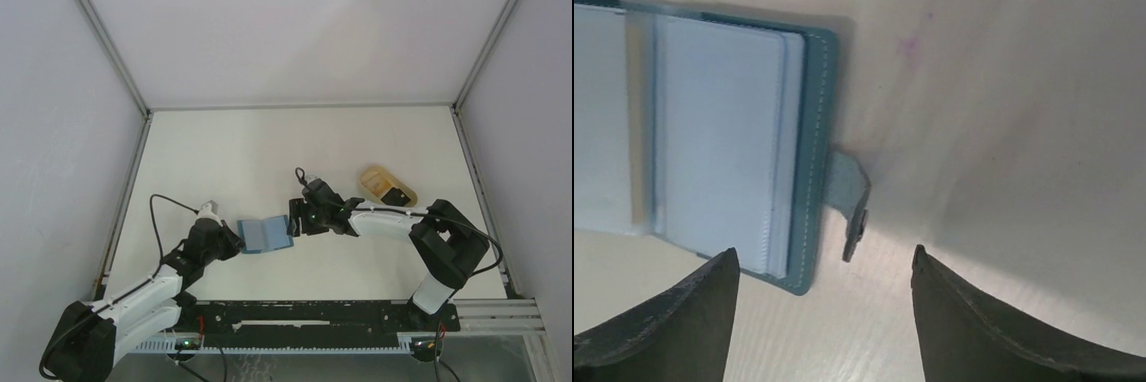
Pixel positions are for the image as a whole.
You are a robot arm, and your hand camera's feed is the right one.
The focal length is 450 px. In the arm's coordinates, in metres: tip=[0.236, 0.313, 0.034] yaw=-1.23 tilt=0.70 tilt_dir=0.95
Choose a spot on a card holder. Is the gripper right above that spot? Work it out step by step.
Card holder: at (642, 129)
Where the gripper would land: (855, 235)
Offset right in the image ≈ -0.093 m
Offset up in the image ≈ 0.035 m
Image right, in the arm's axes = (cos(yaw), sin(yaw)) = (cos(-1.23), sin(-1.23)) = (0.334, -0.942)
Image up, in the arm's axes = (-sin(yaw), cos(yaw)) = (0.942, 0.334)
Move = offset right × image right + offset up × image up = -0.093 × (0.334, -0.942) + 0.035 × (0.942, 0.334) = (0.002, 0.099) m
New position = tip + move = (0.236, 0.313) + (0.002, 0.099) = (0.238, 0.412) m
Length of the move = √(0.002² + 0.099²) = 0.099 m
Lined up (within 0.02 m)? 0.099 ≥ 0.02, so no
